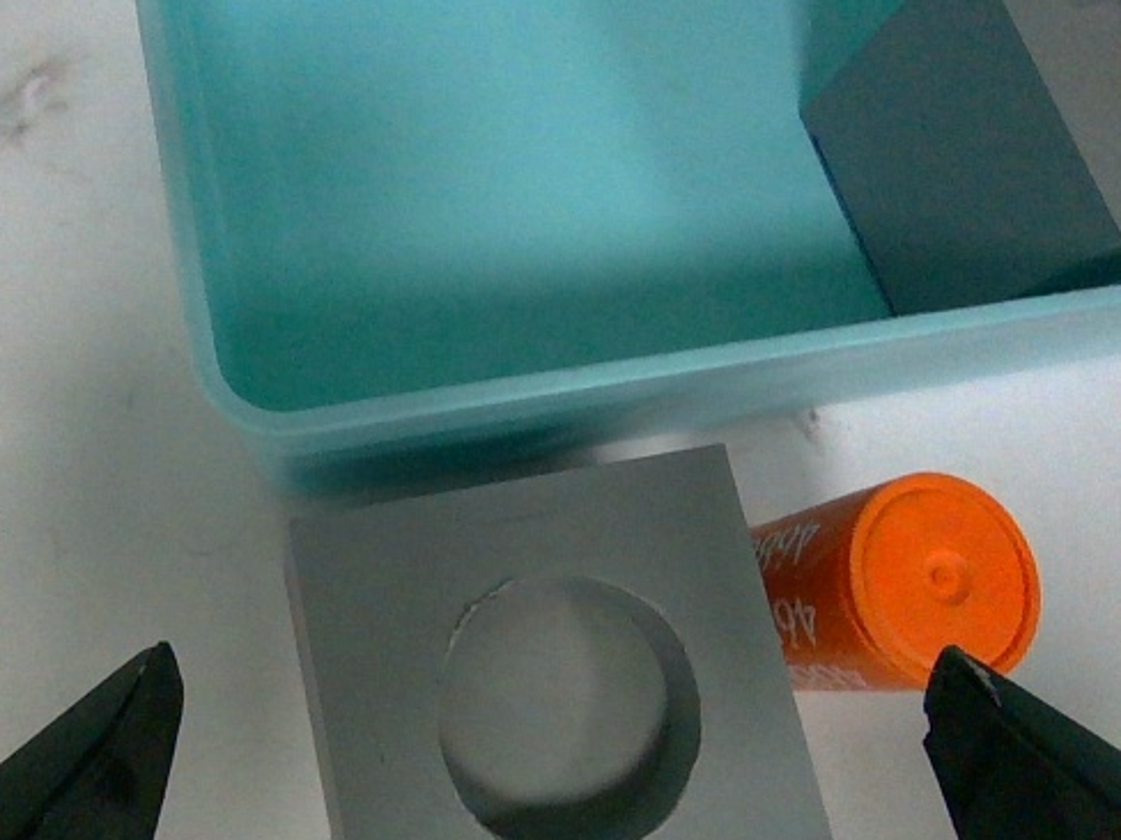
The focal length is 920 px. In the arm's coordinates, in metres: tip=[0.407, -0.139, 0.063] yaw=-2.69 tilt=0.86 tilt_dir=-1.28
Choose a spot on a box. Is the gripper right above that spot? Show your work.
Box: at (499, 175)
Where the gripper would land: (426, 696)
Error right in the picture ≈ 0.031 m
Error up in the picture ≈ 0.160 m
Picture right, in the arm's axes = (cos(yaw), sin(yaw)) = (cos(-2.69), sin(-2.69)) = (-0.900, -0.436)
Picture up, in the arm's axes = (-sin(yaw), cos(yaw)) = (0.436, -0.900)
Move = error right × picture right + error up × picture up = 0.031 × (-0.900, -0.436) + 0.160 × (0.436, -0.900) = (0.042, -0.158) m
Target = tip + move = (0.407, -0.139) + (0.042, -0.158) = (0.449, -0.297) m
Length of the move = √(0.042² + (-0.158)²) = 0.163 m
Lined up (within 0.02 m)? 0.163 ≥ 0.02, so no
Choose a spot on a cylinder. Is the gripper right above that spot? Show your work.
Cylinder: at (901, 590)
Where the gripper would land: (426, 696)
Error right in the picture ≈ 0.097 m
Error up in the picture ≈ 0.024 m
Picture right, in the arm's axes = (cos(yaw), sin(yaw)) = (cos(-2.69), sin(-2.69)) = (-0.900, -0.436)
Picture up, in the arm's axes = (-sin(yaw), cos(yaw)) = (0.436, -0.900)
Move = error right × picture right + error up × picture up = 0.097 × (-0.900, -0.436) + 0.024 × (0.436, -0.900) = (-0.077, -0.064) m
Target = tip + move = (0.407, -0.139) + (-0.077, -0.064) = (0.330, -0.203) m
Length of the move = √((-0.077)² + (-0.064)²) = 0.100 m
Lined up (within 0.02 m)? 0.100 ≥ 0.02, so no
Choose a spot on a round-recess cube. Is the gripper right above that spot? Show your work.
Round-recess cube: at (566, 721)
Where the gripper would land: (426, 696)
Error right in the picture ≈ 0.027 m
Error up in the picture ≈ -0.003 m
Picture right, in the arm's axes = (cos(yaw), sin(yaw)) = (cos(-2.69), sin(-2.69)) = (-0.900, -0.436)
Picture up, in the arm's axes = (-sin(yaw), cos(yaw)) = (0.436, -0.900)
Move = error right × picture right + error up × picture up = 0.027 × (-0.900, -0.436) + (-0.003) × (0.436, -0.900) = (-0.026, -0.009) m
Target = tip + move = (0.407, -0.139) + (-0.026, -0.009) = (0.381, -0.148) m
Length of the move = √((-0.026)² + (-0.009)²) = 0.028 m
Lined up (within 0.02 m)? 0.028 ≥ 0.02, so no
